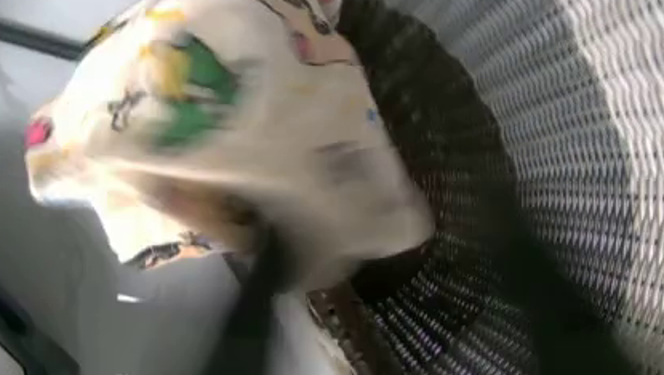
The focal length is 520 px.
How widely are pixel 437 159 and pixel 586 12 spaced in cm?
23.8

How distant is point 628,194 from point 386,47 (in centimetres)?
27.0

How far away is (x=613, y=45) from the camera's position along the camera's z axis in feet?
1.202

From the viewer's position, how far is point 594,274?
1.450 ft

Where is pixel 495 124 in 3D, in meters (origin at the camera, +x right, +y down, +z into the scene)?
(0.171, -0.066, 0.539)

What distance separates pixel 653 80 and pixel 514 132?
0.173 m

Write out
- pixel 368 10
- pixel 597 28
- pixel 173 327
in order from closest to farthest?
pixel 597 28
pixel 368 10
pixel 173 327

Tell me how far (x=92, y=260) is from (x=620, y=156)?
54.6 centimetres

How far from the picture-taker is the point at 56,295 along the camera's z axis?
584 mm

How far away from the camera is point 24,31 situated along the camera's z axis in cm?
56.6

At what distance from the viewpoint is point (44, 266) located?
22.81 inches

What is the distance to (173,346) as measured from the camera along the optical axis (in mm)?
621

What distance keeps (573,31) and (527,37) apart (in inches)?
1.89

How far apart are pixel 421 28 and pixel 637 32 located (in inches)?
8.51

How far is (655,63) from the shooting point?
34.2cm

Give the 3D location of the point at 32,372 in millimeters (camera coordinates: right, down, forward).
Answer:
(-218, 135, 381)

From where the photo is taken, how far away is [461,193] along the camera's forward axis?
576 mm

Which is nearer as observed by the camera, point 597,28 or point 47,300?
point 597,28

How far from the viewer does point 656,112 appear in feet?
1.190

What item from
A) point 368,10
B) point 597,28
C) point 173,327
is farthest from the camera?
point 173,327

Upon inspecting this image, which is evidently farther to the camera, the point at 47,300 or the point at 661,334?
the point at 47,300

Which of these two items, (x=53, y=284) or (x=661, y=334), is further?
(x=53, y=284)

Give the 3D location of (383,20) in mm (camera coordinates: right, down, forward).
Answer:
(52, -169, 522)
